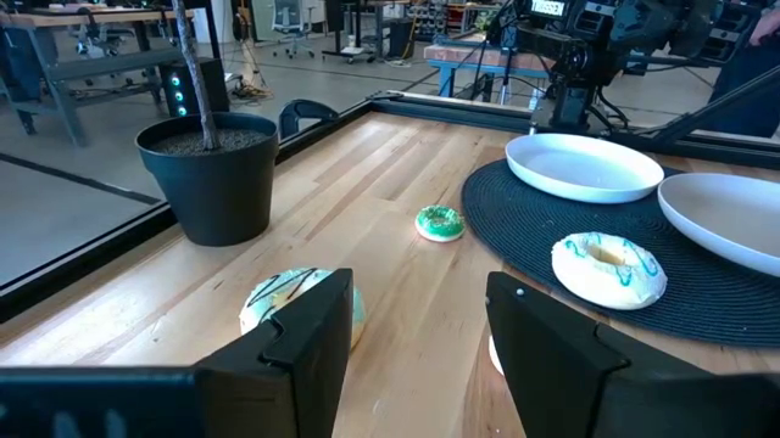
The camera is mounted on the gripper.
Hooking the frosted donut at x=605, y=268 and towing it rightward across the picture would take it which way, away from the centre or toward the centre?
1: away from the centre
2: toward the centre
1

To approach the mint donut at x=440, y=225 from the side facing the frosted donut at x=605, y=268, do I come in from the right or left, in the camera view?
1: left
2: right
2

